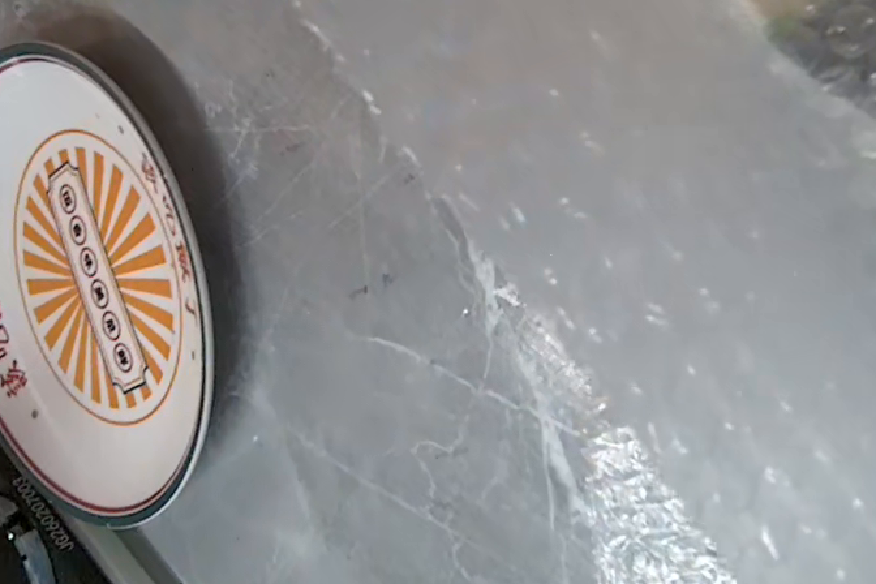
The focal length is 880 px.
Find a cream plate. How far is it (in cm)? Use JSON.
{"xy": [64, 227], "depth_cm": 36.3}
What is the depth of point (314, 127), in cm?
28.5
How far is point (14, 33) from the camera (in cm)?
37.5
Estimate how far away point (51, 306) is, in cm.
37.6
